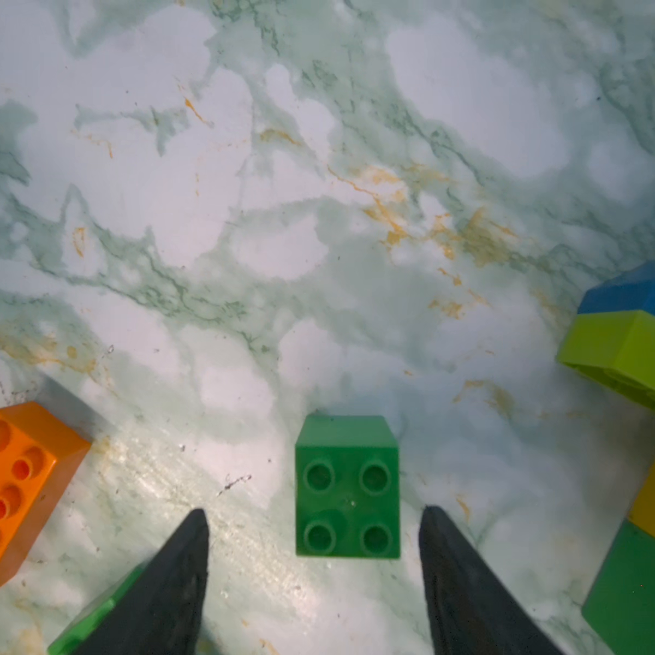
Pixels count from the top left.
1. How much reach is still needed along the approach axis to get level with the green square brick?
about 1.7 cm
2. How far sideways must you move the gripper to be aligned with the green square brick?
right 1.2 cm
